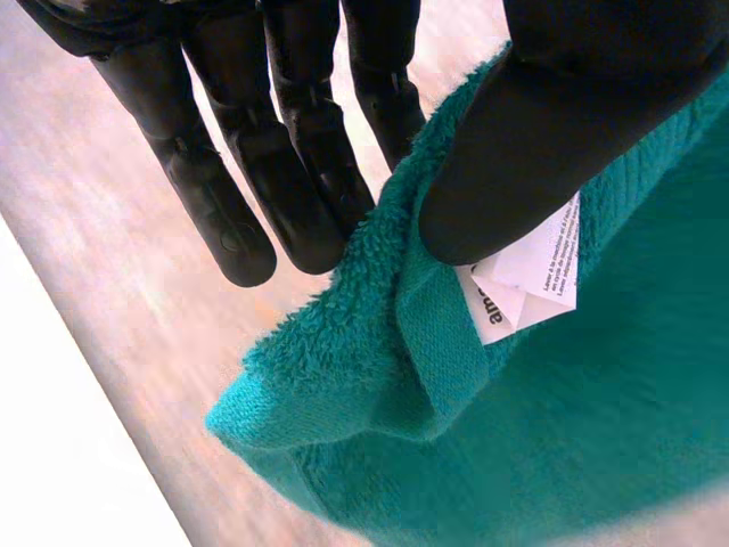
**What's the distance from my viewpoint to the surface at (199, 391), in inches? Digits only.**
21.1

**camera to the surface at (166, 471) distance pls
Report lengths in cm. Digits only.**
51.6

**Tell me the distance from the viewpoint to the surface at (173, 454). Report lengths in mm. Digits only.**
520

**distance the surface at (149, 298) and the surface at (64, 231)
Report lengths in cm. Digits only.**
17.8

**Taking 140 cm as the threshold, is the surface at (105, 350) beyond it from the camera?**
No

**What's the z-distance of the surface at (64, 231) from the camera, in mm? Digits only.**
627

